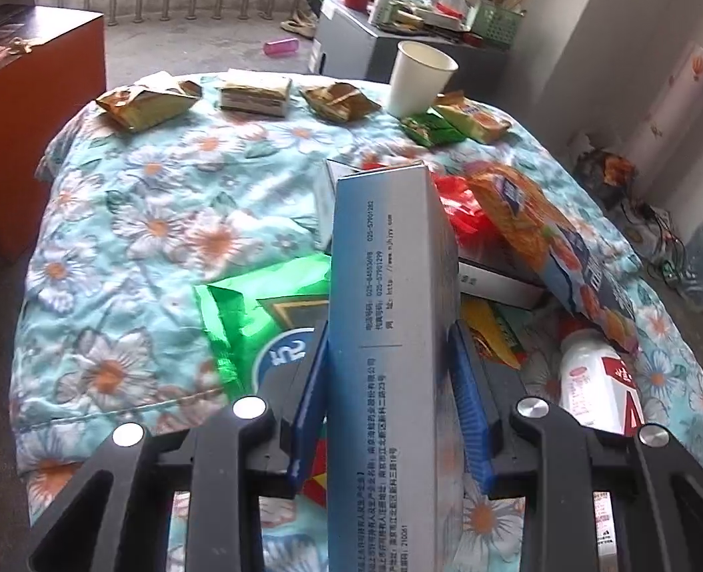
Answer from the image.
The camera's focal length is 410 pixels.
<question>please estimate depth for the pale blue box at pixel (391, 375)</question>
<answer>100 millimetres.</answer>
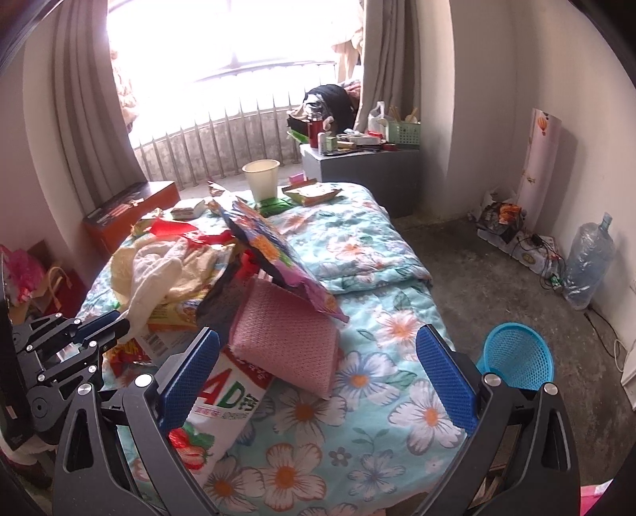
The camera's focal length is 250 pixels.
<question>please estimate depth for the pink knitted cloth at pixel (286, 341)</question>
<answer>192 millimetres.</answer>
